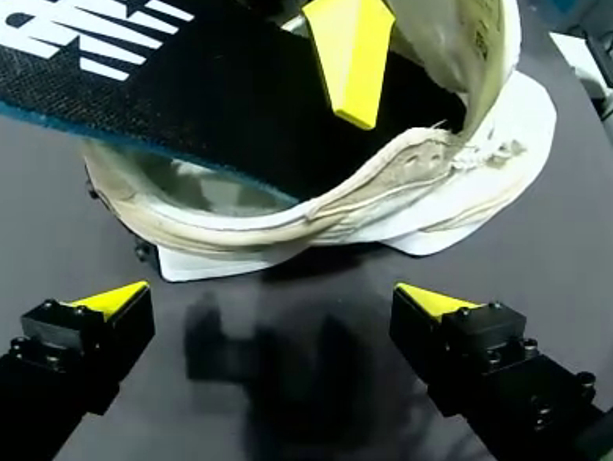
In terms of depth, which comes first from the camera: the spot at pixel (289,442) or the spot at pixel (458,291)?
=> The spot at pixel (289,442).
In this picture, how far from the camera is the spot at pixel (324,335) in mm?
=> About 187 mm.
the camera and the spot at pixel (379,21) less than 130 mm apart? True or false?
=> True.
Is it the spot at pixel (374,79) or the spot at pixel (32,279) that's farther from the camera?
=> The spot at pixel (32,279).
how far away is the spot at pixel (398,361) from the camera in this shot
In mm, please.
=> About 186 mm.
